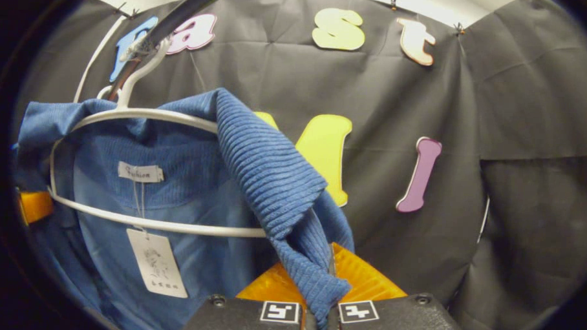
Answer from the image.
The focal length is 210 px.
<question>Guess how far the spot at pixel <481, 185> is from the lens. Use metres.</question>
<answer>0.571 m</answer>
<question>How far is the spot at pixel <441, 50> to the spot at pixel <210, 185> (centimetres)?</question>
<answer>101.9 cm</answer>
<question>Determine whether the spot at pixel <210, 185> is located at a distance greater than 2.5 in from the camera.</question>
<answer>yes</answer>
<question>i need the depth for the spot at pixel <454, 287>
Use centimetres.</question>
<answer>57.8 cm</answer>
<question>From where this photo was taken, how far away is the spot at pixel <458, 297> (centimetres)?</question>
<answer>53.2 cm</answer>
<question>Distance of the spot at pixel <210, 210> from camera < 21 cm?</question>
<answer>yes</answer>
